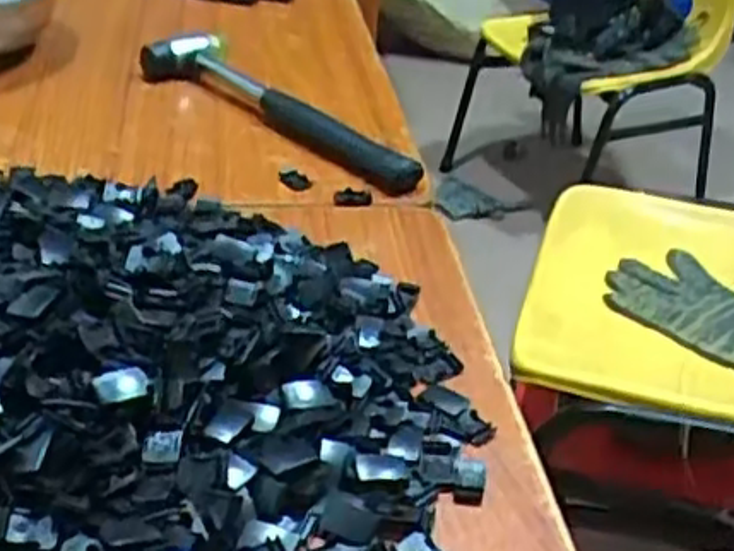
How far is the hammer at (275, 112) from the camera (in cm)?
59.2
